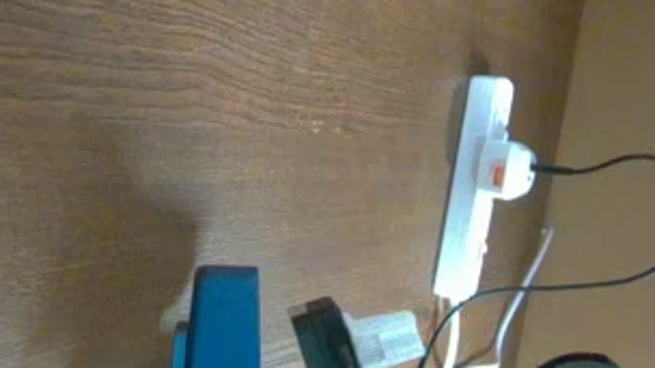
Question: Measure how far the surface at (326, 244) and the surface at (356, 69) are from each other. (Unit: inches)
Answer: 4.6

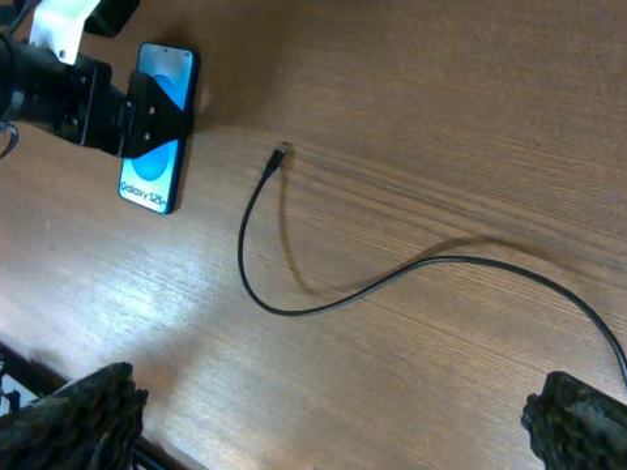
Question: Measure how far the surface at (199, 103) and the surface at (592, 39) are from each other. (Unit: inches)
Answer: 12.7

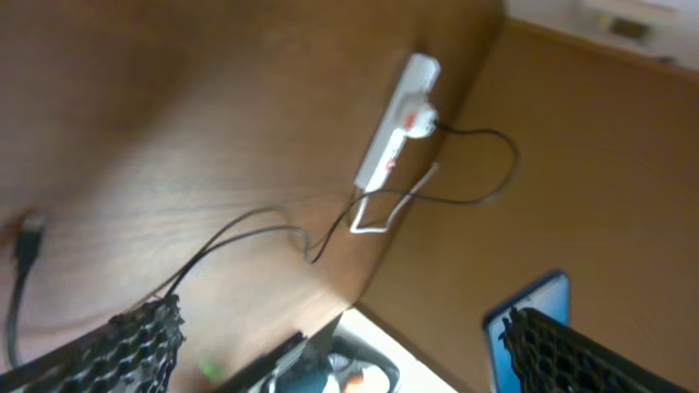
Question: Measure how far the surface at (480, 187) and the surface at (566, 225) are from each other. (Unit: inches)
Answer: 7.7

